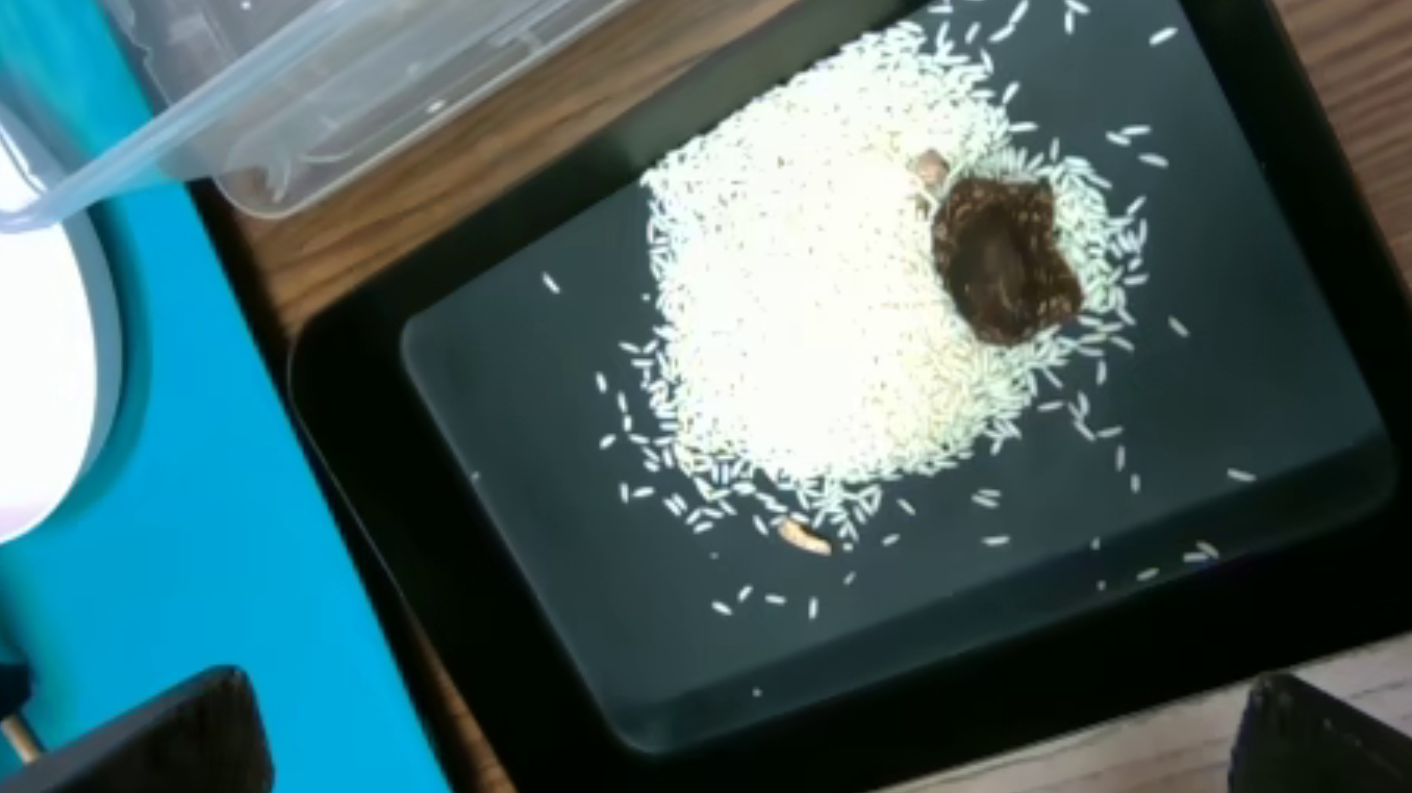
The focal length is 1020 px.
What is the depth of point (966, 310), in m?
0.253
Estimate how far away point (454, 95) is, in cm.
29.8
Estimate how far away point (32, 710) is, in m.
0.428
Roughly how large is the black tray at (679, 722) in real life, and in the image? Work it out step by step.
Physical size ≈ 27.8 cm
Edge pixels: (433, 638), (1347, 182)
Apparent size = √((1347 - 433)² + (638 - 182)²) = 1021 px
